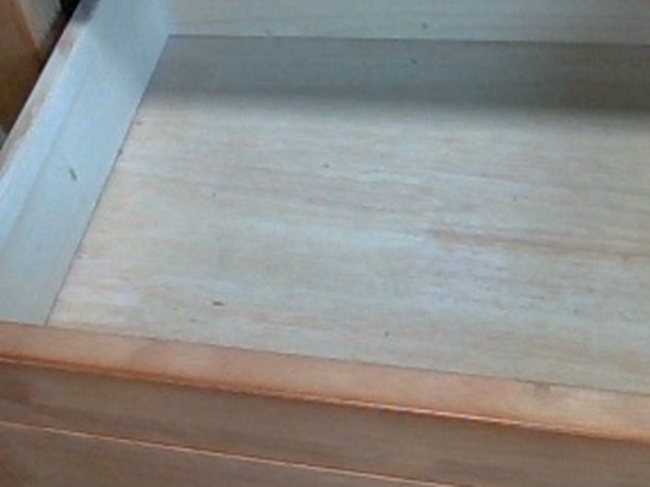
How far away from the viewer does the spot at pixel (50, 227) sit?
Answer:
0.384 m
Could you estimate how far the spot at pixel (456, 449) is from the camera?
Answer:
0.240 m
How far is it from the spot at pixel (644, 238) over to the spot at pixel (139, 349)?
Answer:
0.236 m
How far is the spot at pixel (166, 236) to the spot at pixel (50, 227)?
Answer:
0.054 m
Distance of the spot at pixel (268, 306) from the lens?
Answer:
0.383 m
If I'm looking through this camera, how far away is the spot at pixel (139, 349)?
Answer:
0.248 m
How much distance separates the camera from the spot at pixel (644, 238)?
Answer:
0.392 m
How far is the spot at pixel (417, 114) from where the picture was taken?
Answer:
0.450 m
